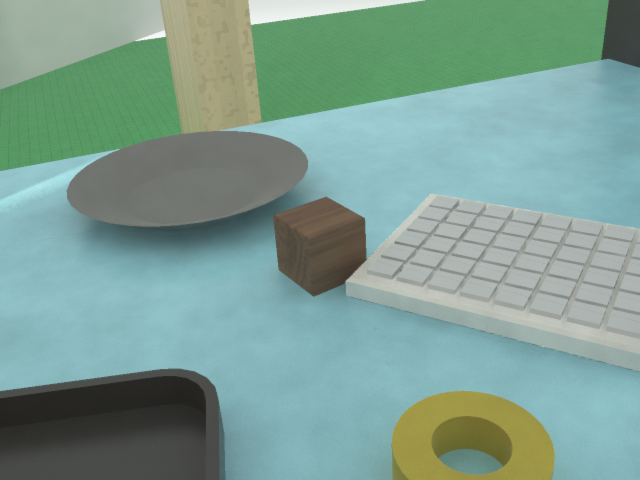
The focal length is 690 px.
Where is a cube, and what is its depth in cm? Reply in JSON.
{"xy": [319, 244], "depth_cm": 40.1}
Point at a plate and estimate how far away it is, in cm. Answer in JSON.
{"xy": [187, 180], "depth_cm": 57.5}
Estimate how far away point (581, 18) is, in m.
4.263
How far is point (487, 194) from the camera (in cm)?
52.4
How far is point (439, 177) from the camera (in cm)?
55.8
